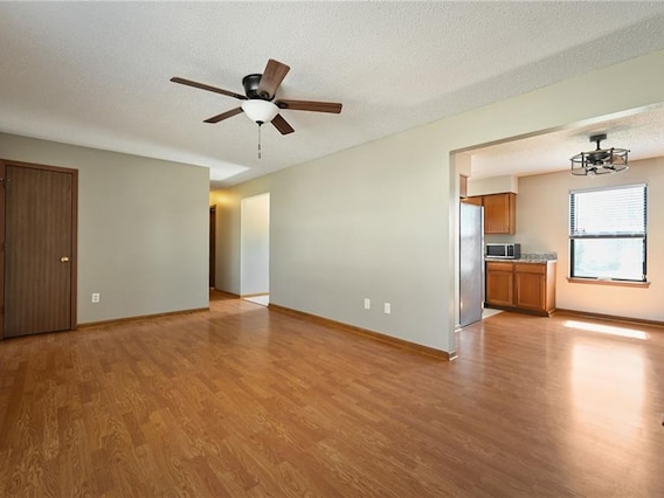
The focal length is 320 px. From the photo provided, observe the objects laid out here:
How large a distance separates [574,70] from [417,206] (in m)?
1.69

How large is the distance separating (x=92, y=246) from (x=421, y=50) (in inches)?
186

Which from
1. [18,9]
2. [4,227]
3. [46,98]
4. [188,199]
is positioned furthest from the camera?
[188,199]

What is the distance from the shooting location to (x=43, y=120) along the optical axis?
342 cm

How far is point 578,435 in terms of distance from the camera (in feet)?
6.82

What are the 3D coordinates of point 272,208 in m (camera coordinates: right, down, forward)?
(-1.10, -0.74, 5.95)

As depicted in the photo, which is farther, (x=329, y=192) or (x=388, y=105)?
(x=329, y=192)

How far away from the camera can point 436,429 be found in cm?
212

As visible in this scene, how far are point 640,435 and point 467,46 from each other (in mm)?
2719

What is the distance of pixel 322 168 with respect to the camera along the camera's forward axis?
499cm

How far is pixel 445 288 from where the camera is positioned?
3418mm

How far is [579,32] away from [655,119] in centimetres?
228

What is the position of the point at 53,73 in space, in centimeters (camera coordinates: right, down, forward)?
(-217, -137, 246)

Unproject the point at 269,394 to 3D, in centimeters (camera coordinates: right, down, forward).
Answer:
(-50, 115, 256)

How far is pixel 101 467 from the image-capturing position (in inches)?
66.5

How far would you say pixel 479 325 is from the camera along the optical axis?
16.1ft

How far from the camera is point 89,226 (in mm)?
4408

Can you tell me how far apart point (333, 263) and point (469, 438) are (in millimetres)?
3051

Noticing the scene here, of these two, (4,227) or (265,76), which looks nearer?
(265,76)

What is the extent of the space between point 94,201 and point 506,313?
22.1 ft

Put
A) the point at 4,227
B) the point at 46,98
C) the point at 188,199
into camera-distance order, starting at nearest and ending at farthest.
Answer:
the point at 46,98
the point at 4,227
the point at 188,199

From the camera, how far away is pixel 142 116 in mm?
3292

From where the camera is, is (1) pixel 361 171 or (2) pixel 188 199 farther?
(2) pixel 188 199
